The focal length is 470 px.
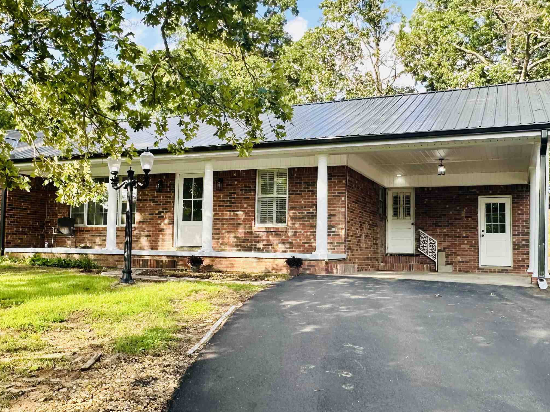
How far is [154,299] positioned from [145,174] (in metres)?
3.32

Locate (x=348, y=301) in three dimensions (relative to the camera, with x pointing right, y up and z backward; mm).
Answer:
(1053, -1381, -6921)

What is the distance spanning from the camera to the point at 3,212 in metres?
12.7

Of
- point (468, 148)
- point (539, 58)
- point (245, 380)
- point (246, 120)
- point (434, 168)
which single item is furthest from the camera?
point (539, 58)

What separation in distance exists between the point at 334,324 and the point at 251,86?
2.91m

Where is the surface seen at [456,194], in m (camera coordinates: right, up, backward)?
(4.89, 0.31, -13.24)

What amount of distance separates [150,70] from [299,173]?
274 inches

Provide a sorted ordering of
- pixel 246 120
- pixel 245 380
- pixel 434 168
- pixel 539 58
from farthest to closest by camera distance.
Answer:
pixel 539 58, pixel 434 168, pixel 246 120, pixel 245 380

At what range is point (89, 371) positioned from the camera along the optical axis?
4.11 m

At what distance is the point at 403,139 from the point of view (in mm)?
9282

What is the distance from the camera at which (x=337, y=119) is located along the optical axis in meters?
11.6

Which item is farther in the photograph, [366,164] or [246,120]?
[366,164]

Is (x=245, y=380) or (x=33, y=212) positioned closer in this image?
(x=245, y=380)

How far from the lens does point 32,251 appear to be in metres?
12.3

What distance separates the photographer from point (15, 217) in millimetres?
12984

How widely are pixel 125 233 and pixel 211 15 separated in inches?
337

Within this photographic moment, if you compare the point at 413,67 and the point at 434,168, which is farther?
the point at 413,67

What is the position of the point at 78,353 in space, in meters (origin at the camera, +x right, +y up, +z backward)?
(-1.96, -1.47, -4.53)

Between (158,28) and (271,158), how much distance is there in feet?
19.9

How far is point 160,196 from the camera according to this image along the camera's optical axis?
12644 millimetres

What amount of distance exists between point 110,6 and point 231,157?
20.4ft

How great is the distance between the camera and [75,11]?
14.3 feet

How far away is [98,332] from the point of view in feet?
17.2
